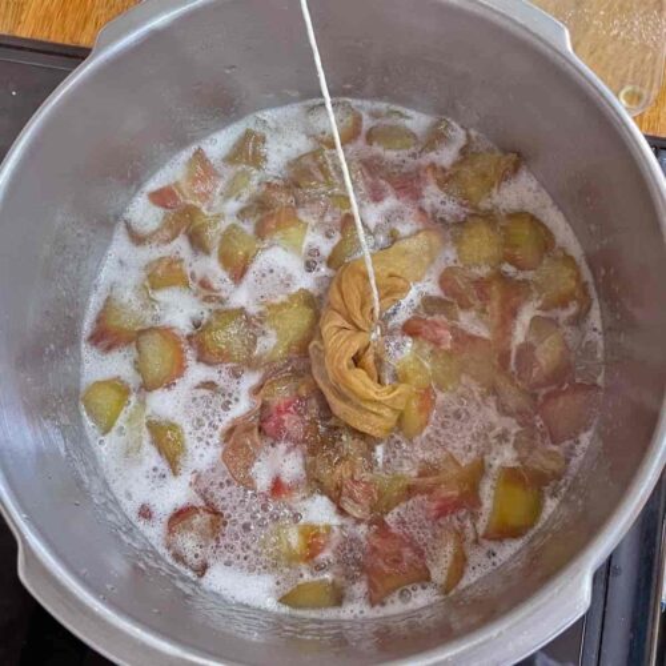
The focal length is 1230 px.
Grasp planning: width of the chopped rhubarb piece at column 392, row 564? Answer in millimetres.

26 millimetres

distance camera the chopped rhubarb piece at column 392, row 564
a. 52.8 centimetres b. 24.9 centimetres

a

